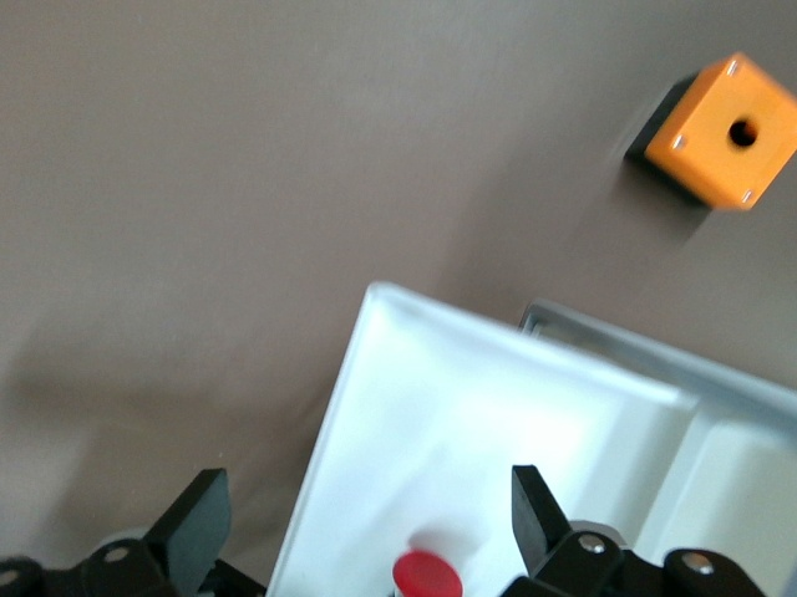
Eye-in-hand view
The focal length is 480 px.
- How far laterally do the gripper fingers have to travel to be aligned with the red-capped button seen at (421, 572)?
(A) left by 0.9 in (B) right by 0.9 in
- (B) right by 0.9 in
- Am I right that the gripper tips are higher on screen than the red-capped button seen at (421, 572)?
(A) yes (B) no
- (A) yes
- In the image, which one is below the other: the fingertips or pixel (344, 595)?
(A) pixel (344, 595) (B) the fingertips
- (A) pixel (344, 595)
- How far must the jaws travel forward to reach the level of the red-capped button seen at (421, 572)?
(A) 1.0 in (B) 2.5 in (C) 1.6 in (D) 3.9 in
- (D) 3.9 in
